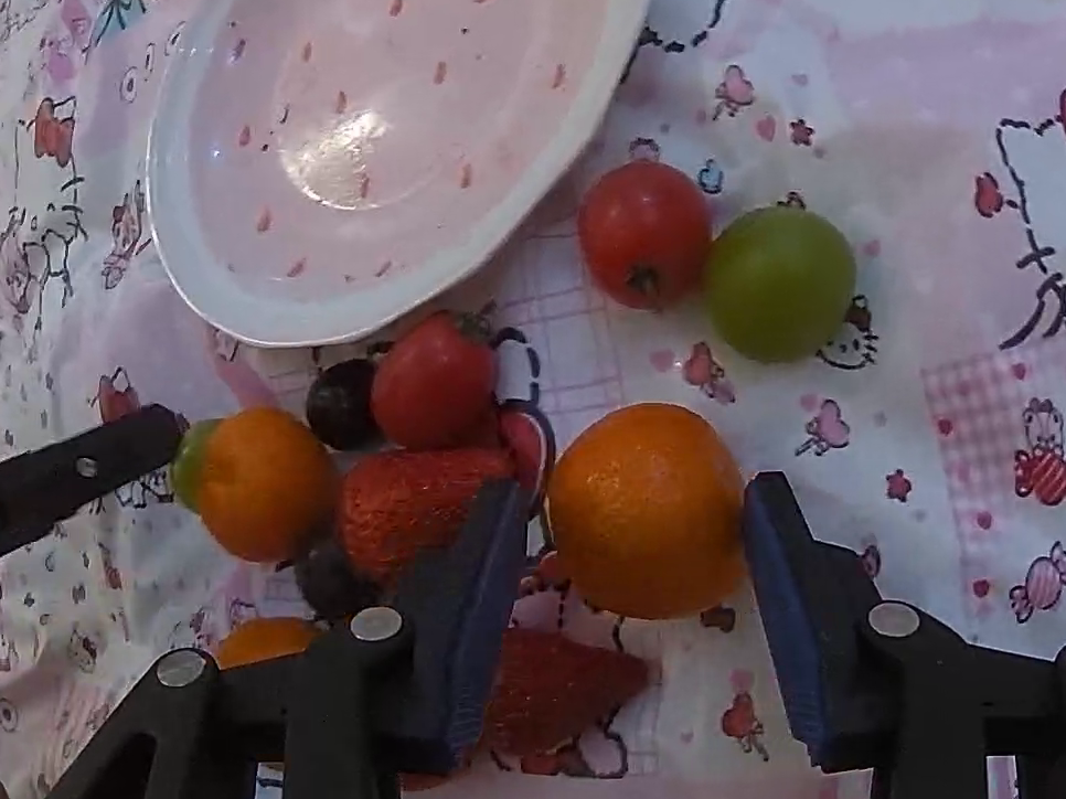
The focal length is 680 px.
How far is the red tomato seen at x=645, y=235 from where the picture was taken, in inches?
~5.5 in
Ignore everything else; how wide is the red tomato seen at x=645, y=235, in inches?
~1.2 in
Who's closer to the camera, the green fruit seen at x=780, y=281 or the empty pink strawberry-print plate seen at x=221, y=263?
the green fruit
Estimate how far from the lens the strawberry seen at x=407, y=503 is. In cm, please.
~14.5 cm
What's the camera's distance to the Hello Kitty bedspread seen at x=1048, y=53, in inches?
~5.1 in
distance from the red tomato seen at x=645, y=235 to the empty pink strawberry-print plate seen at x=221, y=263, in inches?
~5.9 in
